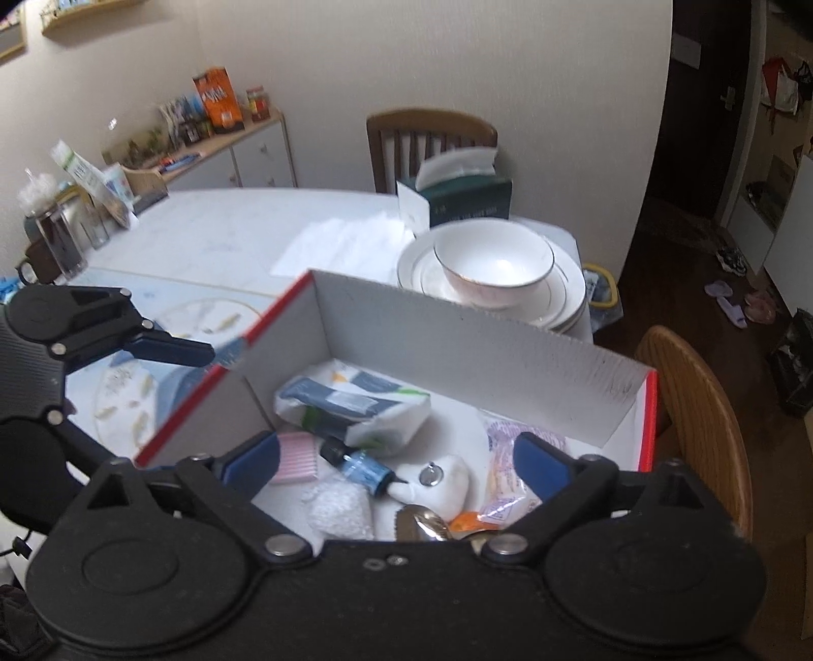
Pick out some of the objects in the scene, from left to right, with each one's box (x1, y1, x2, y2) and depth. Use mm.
- white cardboard box: [136, 271, 657, 544], 294 mm
- orange snack bag: [194, 68, 244, 133], 954 mm
- white plastic package: [274, 360, 431, 457], 248 mm
- white plastic package: [302, 475, 374, 540], 245 mm
- small blue bottle: [320, 437, 396, 497], 273 mm
- wooden chair: [366, 108, 497, 193], 1007 mm
- metal spoon: [395, 504, 453, 542], 213 mm
- white plate: [397, 226, 571, 328], 411 mm
- green tissue box: [397, 174, 512, 228], 489 mm
- white bowl: [434, 219, 554, 309], 373 mm
- white plastic package: [478, 413, 567, 528], 229 mm
- wooden chair: [635, 326, 753, 539], 279 mm

